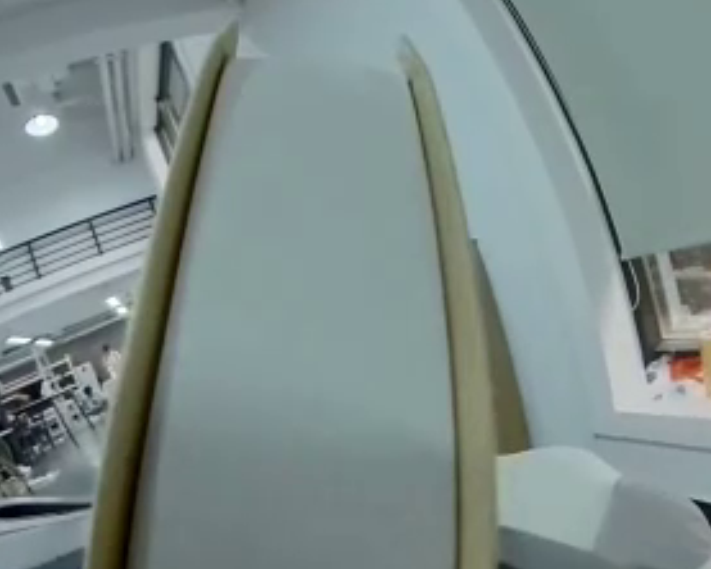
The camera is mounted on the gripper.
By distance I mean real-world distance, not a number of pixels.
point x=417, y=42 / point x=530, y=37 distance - 37.0 cm.
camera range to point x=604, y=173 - 110.9 cm.
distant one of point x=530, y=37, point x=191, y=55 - Point x=191, y=55.
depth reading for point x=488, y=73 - 108.5 cm.
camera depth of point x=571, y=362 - 117.4 cm.
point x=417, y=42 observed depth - 124.7 cm.
